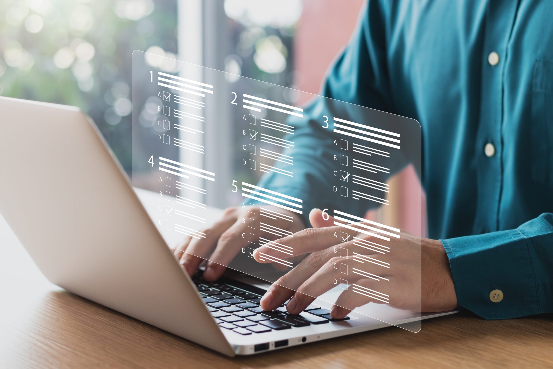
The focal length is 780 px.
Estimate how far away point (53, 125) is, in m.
0.57
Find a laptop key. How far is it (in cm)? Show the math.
Location: (293, 320)
Endpoints: (277, 316), (310, 324)
Span in the image = √((310 - 277)² + (324 - 316)²) = 34 px
Real span ≈ 2.8 cm
Depth = focal length × real span / span in the image = 780 × 2.8 / 34 = 64.2 cm
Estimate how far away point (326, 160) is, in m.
0.69
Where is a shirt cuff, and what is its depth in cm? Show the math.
Location: (493, 274)
Endpoints: (456, 237), (532, 313)
Span in the image = √((532 - 456)² + (313 - 237)²) = 107 px
Real span ≈ 9.7 cm
Depth = focal length × real span / span in the image = 780 × 9.7 / 107 = 70.7 cm
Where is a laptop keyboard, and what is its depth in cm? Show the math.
Location: (248, 309)
Endpoints: (199, 295), (349, 318)
Span in the image = √((349 - 199)² + (318 - 295)²) = 152 px
Real span ≈ 13.0 cm
Depth = focal length × real span / span in the image = 780 × 13.0 / 152 = 66.7 cm
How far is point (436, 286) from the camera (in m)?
0.68
